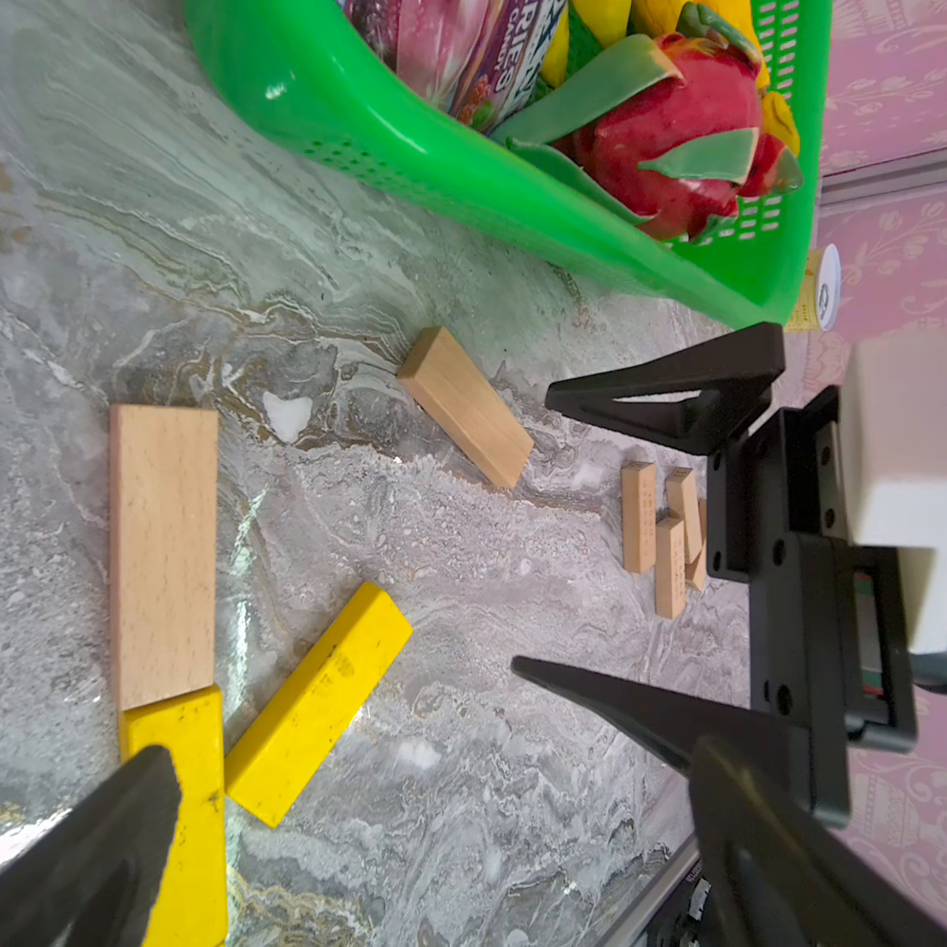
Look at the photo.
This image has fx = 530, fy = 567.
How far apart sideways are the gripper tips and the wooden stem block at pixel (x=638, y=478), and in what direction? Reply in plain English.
It comes to 14.7cm right.

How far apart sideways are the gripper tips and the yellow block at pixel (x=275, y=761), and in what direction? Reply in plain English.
It comes to 6.1cm left.

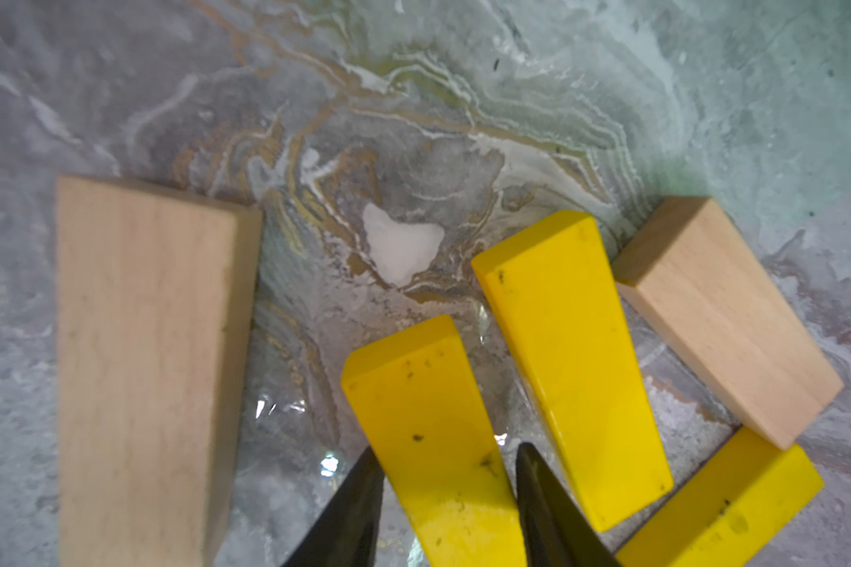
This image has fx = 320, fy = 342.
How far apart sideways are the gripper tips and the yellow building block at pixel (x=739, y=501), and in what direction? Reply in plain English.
It comes to 10.0cm right.

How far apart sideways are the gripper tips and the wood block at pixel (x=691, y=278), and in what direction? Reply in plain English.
It comes to 6.4cm right.

